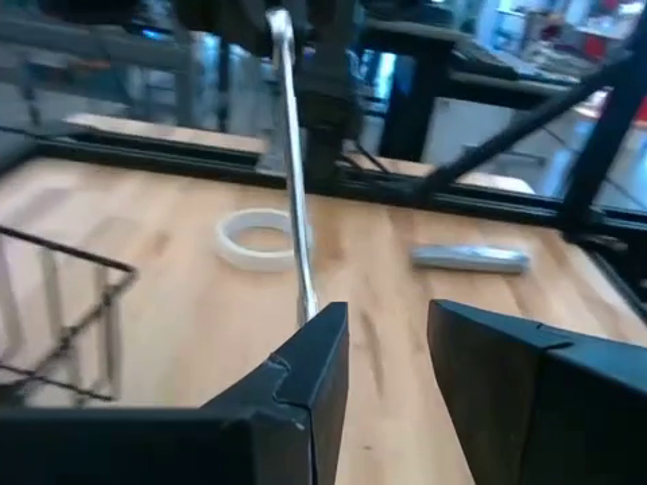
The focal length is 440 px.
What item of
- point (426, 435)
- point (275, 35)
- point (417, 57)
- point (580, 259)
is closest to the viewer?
point (275, 35)

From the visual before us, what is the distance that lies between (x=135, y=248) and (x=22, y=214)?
0.134 meters

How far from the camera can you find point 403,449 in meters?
0.289

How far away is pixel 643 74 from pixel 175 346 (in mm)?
587

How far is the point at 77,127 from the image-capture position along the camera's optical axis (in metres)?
0.641

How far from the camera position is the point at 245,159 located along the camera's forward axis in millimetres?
626

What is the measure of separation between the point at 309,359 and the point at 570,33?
3499 mm

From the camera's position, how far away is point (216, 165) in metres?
0.602

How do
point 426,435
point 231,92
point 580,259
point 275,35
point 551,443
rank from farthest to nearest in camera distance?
point 231,92
point 580,259
point 426,435
point 275,35
point 551,443

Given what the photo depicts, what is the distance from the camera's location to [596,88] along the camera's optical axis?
517 mm

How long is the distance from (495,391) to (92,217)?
19.63 inches

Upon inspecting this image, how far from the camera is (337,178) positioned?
59.9 centimetres

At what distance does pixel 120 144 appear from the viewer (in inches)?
24.49

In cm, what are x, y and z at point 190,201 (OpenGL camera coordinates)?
(-16.1, 5.0, -54.3)

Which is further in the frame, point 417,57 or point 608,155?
point 417,57

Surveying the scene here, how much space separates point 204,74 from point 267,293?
1967mm

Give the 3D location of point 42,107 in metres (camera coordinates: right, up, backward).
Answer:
(-1.623, 0.784, -2.623)

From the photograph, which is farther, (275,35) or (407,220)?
(407,220)

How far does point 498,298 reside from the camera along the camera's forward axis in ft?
1.476

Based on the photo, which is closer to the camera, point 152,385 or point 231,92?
point 152,385

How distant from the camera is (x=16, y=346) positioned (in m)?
0.327

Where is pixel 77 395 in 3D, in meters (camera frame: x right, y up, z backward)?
(-0.162, -0.101, -0.296)

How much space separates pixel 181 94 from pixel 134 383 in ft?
6.198
